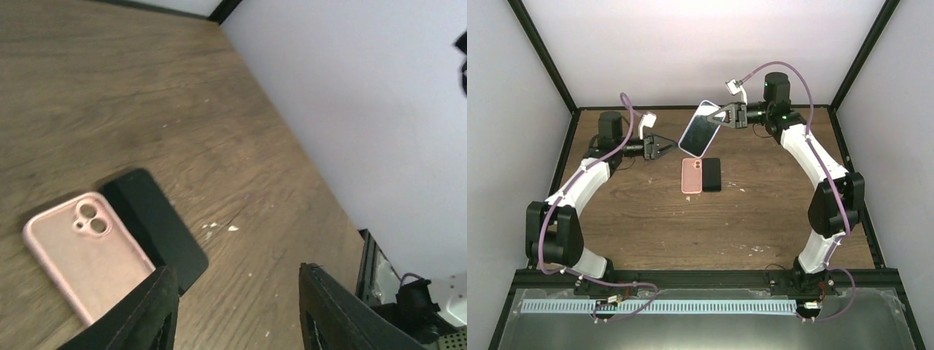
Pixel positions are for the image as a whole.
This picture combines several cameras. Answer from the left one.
Do you know how far the fingertips are from the pink case at <84, 251>?
~0.222 meters.

remaining TCP advance to the black phone at <157, 226>?
~0.200 meters.

The black phone at <157, 226> sideways from the fingers: how far?
Left: 0.091 meters.

